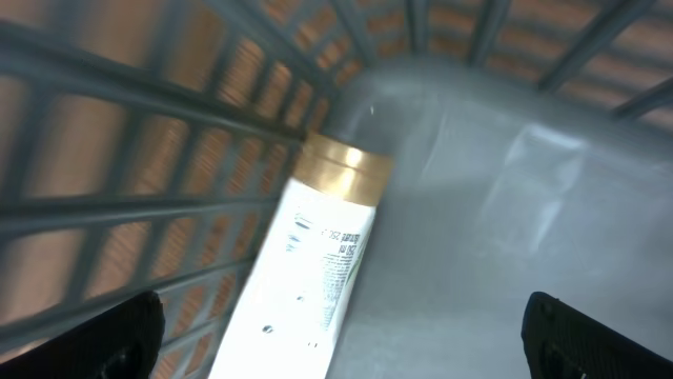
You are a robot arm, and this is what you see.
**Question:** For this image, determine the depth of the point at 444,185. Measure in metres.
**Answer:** 0.195

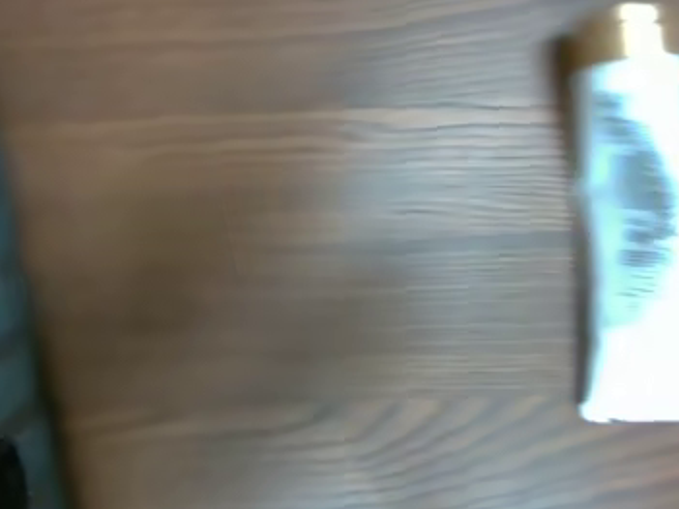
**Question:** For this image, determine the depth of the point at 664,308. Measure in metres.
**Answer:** 0.304

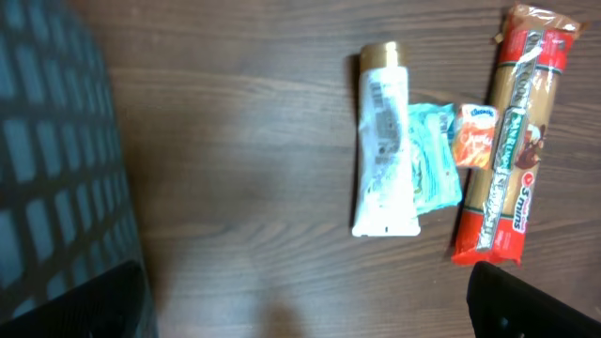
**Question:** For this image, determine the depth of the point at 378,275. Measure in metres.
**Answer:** 0.384

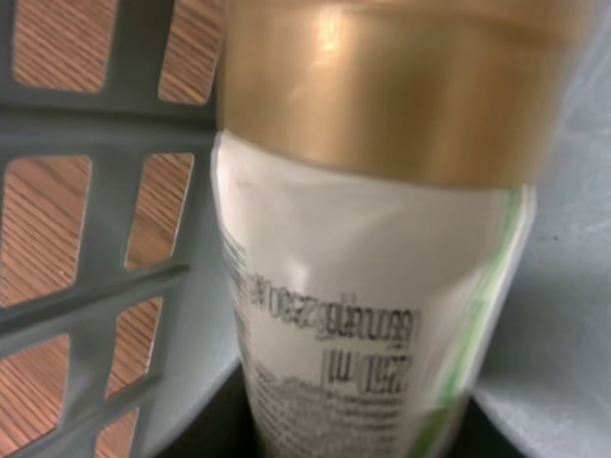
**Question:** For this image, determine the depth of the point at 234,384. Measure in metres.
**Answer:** 0.077

